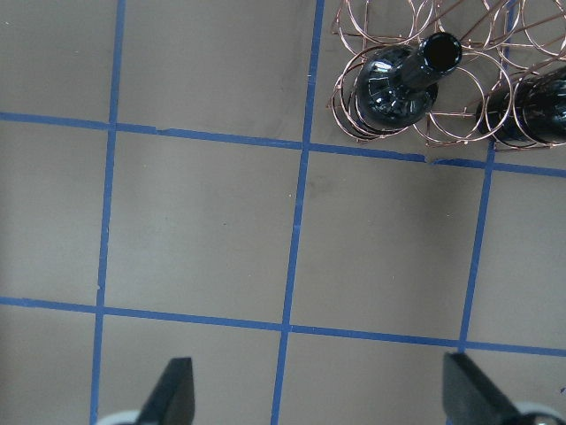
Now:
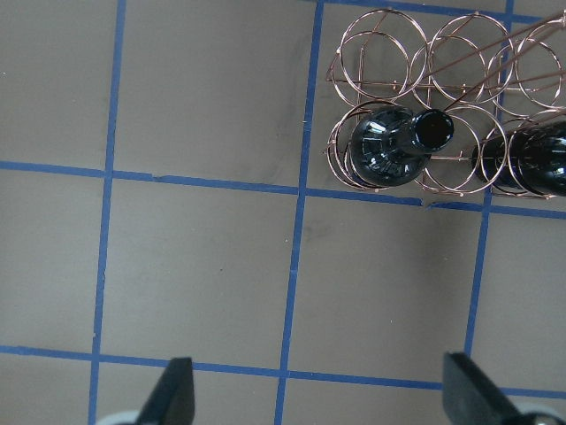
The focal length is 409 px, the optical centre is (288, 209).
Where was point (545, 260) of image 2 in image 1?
[546, 218]
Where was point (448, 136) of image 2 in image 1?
[457, 59]
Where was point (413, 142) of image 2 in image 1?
[422, 67]
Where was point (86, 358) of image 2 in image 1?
[90, 310]
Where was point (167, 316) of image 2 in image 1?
[171, 270]
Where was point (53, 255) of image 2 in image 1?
[57, 207]
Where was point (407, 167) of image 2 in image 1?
[413, 105]
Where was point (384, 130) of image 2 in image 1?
[389, 68]
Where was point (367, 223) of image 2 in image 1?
[370, 179]
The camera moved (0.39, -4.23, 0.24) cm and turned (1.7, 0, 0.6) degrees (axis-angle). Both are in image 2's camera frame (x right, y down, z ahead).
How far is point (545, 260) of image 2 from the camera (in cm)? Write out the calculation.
In image 1: (546, 218)
Lens distortion: small
With the camera's turn undone = (546, 218) rotated by (-1.7, 0, -0.6) degrees = (546, 227)
Parallax in y = 227 − 260 = -33 px
Pixels from centre = 227 − 209 = 18 px
Depth = (focal length × move down − pixels from centre × move ahead) ÷ parallax = (409 × (-4.23) − 18 × 0.24) ÷ (-33) = (-1730.07 − 4.32) ÷ (-33) = -1734.39 ÷ (-33) = 52.6 cm
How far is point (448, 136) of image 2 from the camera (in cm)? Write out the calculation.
In image 1: (457, 59)
Lens distortion: small
With the camera's turn undone = (457, 59) rotated by (-1.7, 0, -0.6) degrees = (454, 71)
Parallax in y = 71 − 136 = -65 px
Pixels from centre = 71 − 209 = -138 px
Depth = (focal length × move down − pixels from centre × move ahead) ÷ parallax = (409 × (-4.23) − (-138) × 0.24) ÷ (-65) = (-1730.07 − (-33.12)) ÷ (-65) = -1696.95 ÷ (-65) = 26.1 cm
